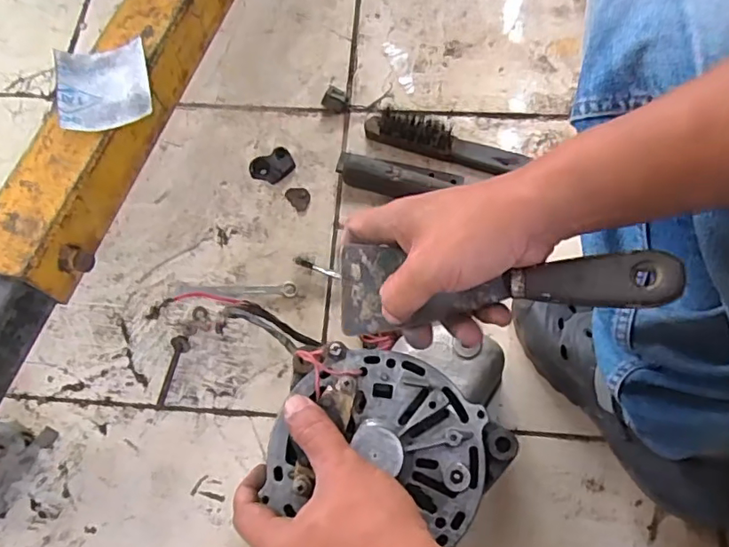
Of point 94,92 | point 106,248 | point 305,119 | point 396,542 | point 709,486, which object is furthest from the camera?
point 305,119

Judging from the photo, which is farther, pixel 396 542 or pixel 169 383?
pixel 169 383

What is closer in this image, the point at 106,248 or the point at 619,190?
the point at 619,190

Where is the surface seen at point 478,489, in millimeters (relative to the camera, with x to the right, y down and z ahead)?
(70, 133, 339)

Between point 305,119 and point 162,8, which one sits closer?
point 162,8

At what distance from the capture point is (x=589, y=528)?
0.541 meters

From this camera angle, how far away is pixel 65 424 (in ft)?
1.925

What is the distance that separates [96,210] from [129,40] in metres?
0.182

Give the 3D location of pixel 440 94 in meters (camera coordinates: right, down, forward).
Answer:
(0.104, -0.243, 0.745)

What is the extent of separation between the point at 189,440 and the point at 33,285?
220 mm

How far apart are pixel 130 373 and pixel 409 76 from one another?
0.522 meters

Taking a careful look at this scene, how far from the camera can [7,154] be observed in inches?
27.80

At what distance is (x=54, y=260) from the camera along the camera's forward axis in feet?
1.624

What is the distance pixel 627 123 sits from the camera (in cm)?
27.4

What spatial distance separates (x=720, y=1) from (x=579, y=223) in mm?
150

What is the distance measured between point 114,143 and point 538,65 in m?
0.559

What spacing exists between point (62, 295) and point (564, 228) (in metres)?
0.463

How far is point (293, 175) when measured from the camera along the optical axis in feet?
2.308

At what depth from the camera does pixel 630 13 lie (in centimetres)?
33.7

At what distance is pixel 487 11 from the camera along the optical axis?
0.796 metres

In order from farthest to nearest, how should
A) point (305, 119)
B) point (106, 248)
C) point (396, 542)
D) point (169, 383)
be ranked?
1. point (305, 119)
2. point (106, 248)
3. point (169, 383)
4. point (396, 542)

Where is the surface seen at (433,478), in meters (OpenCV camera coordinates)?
(0.043, 0.127, 0.341)

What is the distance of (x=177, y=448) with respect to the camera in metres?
0.579
